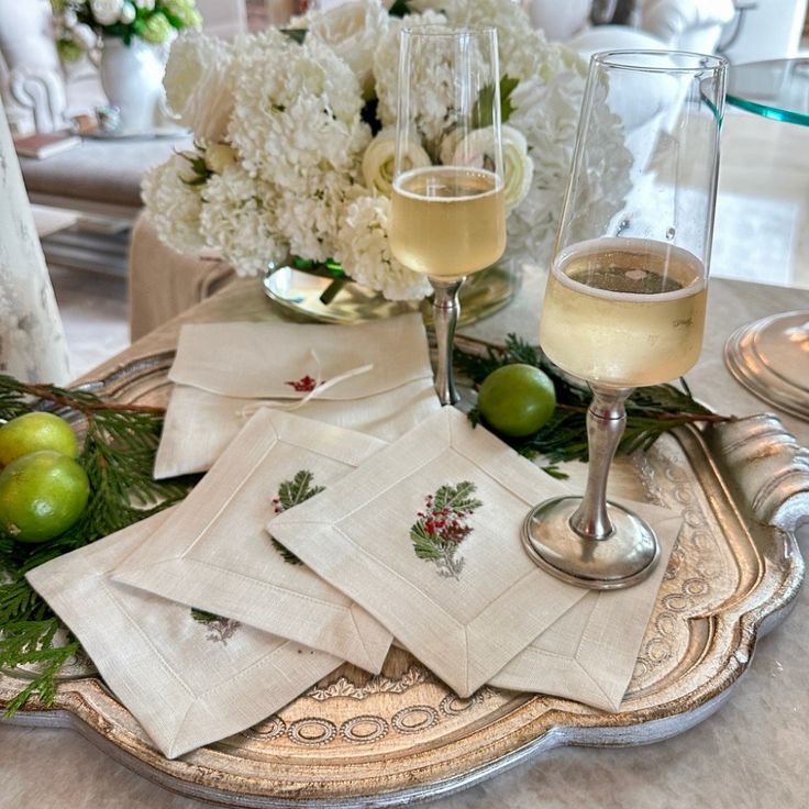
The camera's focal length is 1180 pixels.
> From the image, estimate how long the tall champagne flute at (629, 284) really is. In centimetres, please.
Somewhere around 26.6 cm.
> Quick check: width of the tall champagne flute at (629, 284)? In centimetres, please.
roughly 7.7 cm
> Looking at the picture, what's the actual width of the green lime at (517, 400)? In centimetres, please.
I'd put it at 4.8 cm.
